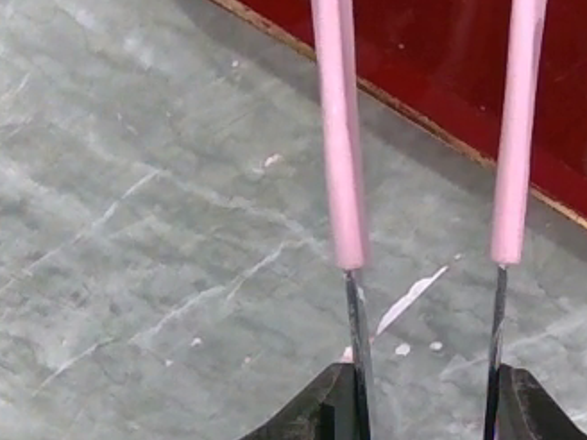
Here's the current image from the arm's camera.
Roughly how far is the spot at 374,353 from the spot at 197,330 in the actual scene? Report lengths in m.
0.045
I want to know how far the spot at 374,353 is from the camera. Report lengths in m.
0.202
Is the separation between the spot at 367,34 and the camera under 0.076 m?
no
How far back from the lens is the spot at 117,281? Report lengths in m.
0.200
